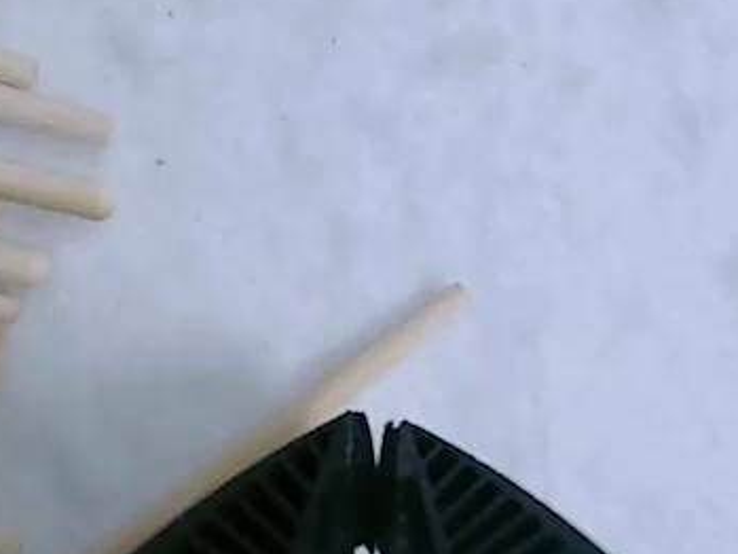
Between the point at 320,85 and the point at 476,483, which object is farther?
the point at 320,85

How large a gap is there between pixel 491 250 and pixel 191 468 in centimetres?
5.7

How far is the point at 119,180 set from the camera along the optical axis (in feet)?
0.47

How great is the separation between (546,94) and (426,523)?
83 mm

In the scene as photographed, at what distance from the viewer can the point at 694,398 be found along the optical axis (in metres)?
0.16

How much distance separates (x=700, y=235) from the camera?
0.535 ft

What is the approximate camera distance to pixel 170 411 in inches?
5.43

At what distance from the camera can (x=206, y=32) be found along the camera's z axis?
14.8 cm

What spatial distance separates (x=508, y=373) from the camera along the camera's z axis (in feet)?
0.50

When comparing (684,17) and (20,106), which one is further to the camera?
(684,17)

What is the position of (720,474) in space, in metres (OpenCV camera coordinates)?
(0.058, 0.033, 0.157)

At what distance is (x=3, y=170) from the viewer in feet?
0.44

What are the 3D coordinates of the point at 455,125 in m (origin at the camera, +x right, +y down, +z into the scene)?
(0.014, -0.024, 0.156)

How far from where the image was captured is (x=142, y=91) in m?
0.14

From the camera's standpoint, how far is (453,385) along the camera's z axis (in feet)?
0.49

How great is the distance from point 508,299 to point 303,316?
0.110ft

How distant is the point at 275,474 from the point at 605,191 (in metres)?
0.08

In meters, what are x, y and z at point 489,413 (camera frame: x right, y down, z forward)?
(0.019, 0.021, 0.149)

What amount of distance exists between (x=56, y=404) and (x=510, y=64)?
8.9 cm

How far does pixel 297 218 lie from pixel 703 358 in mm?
72

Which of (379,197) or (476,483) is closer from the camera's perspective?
(476,483)
